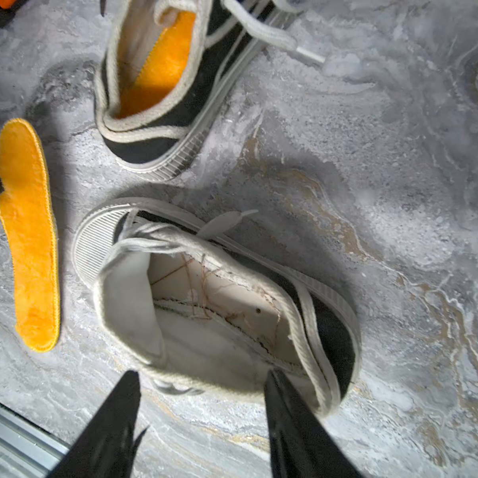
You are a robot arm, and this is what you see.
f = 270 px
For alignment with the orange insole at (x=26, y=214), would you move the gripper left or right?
Left.
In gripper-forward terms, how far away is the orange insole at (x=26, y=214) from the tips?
20.5 centimeters.
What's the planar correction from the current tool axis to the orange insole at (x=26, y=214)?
19.6 centimeters left, 2.5 centimeters down.
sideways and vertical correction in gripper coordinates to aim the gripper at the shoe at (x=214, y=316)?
0.7 centimeters right, 6.4 centimeters down.
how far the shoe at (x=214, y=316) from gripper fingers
12.2 centimeters.
